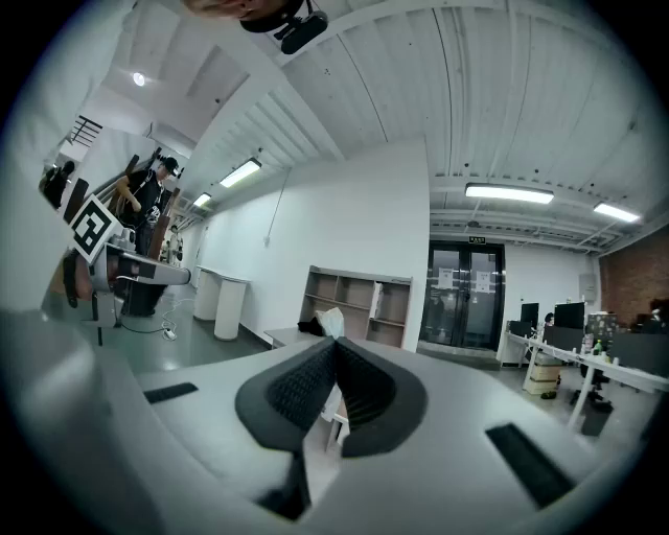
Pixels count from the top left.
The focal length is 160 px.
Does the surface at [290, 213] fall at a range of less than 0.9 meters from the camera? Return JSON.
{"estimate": false}

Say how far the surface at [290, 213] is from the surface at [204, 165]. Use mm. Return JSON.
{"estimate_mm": 2545}

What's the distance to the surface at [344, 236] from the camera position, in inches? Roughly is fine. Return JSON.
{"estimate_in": 61}

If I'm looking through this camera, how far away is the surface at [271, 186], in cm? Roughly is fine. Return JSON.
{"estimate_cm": 260}

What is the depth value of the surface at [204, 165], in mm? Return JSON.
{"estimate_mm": 2405}

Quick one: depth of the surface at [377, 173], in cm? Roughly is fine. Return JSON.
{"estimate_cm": 156}

